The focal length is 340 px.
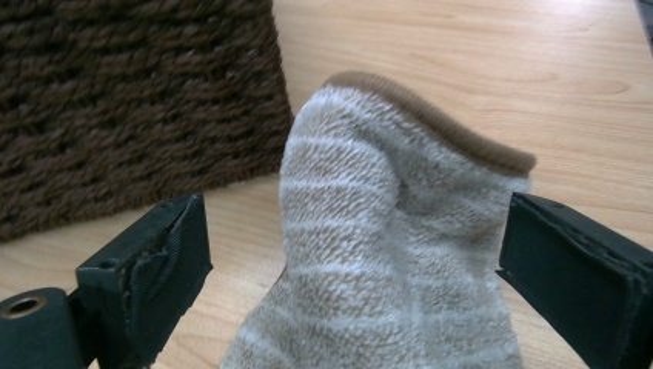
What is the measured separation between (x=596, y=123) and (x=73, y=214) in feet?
1.02

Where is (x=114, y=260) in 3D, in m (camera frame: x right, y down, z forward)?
(-0.038, 0.014, 0.059)

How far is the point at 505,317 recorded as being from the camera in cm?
12.3

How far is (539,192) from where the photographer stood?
7.15 inches

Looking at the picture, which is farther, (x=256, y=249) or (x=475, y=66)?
(x=475, y=66)

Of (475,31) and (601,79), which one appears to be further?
(475,31)

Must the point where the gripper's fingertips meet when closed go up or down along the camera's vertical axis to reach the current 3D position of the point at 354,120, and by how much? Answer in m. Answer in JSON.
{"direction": "up", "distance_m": 0.028}

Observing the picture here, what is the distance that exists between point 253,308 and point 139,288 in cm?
10.3

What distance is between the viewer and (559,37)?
252mm

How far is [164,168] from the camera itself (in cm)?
18.1

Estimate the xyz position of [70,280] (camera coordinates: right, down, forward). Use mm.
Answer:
(-132, 50, 172)

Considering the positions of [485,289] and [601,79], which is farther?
[601,79]

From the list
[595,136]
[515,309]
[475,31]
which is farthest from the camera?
[475,31]

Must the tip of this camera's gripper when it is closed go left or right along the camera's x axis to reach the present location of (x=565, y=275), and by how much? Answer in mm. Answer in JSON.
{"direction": "right", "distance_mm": 40}

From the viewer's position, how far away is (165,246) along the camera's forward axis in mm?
70

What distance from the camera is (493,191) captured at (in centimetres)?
12.8

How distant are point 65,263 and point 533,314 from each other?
0.23 metres

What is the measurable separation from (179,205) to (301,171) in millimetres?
37

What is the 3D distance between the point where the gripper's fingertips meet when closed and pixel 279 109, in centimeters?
8.7

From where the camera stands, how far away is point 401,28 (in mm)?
271

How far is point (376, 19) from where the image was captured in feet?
0.92

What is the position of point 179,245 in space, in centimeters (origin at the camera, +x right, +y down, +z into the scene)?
(-3.3, 1.4, 7.5)

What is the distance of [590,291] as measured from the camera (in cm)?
6.1

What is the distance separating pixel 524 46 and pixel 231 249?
25.2cm

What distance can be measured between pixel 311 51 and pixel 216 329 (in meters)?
0.21

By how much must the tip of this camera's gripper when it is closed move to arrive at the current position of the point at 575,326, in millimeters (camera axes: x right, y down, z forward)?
(41, 22, -47)

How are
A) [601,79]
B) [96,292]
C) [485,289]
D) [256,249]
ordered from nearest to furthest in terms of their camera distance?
[96,292] → [485,289] → [256,249] → [601,79]
